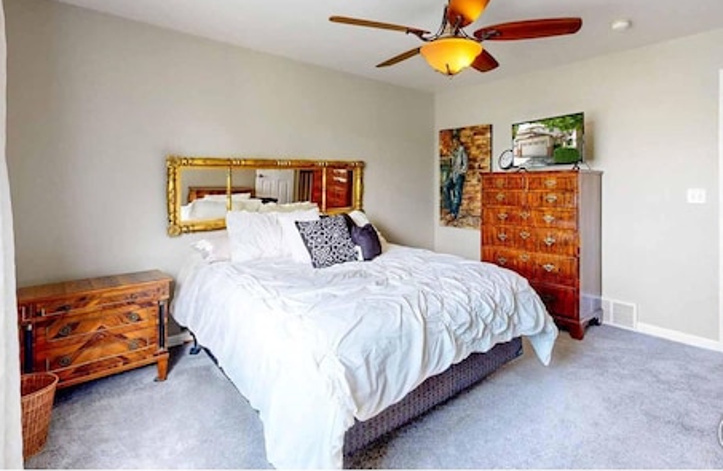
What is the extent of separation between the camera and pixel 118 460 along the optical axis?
1.91 metres

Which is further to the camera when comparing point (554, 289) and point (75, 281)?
point (554, 289)

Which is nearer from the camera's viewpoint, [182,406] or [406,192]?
[182,406]

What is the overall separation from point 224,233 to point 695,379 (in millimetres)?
3448

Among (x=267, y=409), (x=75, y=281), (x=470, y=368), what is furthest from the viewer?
(x=75, y=281)

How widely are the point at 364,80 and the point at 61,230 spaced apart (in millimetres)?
2835

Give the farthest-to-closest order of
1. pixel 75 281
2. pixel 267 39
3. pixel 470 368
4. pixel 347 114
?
pixel 347 114, pixel 267 39, pixel 75 281, pixel 470 368

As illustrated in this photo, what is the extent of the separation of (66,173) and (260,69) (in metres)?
1.60

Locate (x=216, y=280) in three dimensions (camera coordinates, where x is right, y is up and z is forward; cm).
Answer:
(-87, -27, 259)

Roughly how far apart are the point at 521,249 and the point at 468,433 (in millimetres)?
1976

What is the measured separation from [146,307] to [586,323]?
10.6 feet

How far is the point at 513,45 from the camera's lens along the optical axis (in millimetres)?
3060

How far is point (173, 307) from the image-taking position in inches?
120

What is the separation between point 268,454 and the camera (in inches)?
60.9

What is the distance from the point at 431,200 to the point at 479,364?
9.14 ft

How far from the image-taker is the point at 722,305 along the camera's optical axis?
269 cm

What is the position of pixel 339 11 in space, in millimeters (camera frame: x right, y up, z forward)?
(-127, 1461, 2606)

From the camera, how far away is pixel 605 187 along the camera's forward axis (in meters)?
3.33

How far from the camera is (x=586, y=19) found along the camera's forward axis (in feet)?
8.33

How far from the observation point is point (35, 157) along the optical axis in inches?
105

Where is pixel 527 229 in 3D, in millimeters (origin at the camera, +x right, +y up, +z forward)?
(1486, 59, 3387)

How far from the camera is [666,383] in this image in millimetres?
2270

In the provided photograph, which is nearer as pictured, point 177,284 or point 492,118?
point 177,284
